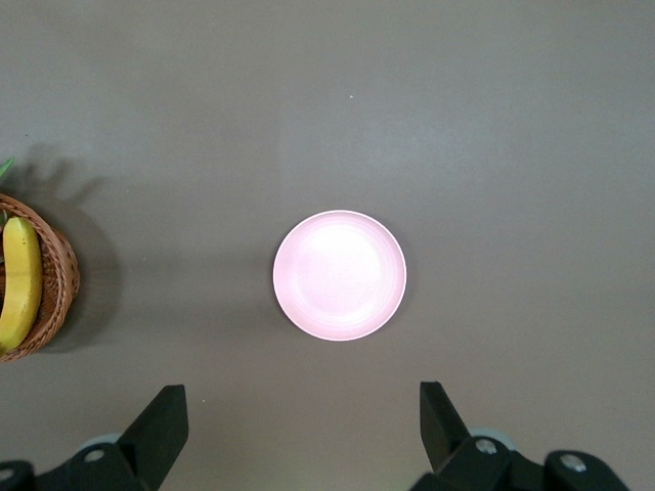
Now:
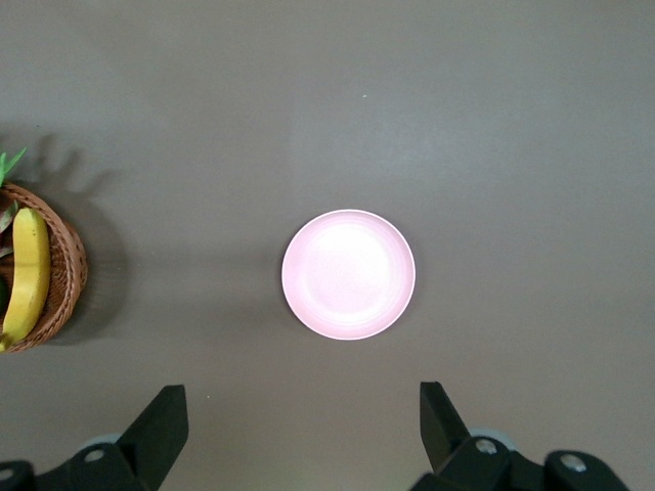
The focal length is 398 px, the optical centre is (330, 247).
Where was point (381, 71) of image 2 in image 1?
[366, 71]
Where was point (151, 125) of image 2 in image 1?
[139, 131]
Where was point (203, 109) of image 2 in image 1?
[190, 114]
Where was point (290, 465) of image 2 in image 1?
[287, 468]
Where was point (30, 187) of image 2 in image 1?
[19, 196]
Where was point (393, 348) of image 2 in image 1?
[387, 347]
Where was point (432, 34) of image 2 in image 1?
[417, 32]
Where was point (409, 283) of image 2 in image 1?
[401, 282]
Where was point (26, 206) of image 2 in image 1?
[15, 215]
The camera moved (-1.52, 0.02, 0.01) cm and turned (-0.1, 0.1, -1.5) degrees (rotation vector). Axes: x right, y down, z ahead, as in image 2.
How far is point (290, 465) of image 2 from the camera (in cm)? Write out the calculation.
Same point in image 1: (287, 468)
Lens distortion: small
With the camera's turn undone = (287, 468) rotated by (0.1, -0.1, 1.5) degrees = (281, 466)
Disparity in x = 281 - 290 = -9 px, too small to triangulate
Depth ~ 65.2 cm
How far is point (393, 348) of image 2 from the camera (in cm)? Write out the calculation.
Same point in image 1: (387, 347)
Lens distortion: small
With the camera's turn undone = (387, 347) rotated by (0.1, -0.1, 1.5) degrees = (384, 348)
Disparity in x = 384 - 393 = -9 px, too small to triangulate
Depth ~ 62.3 cm
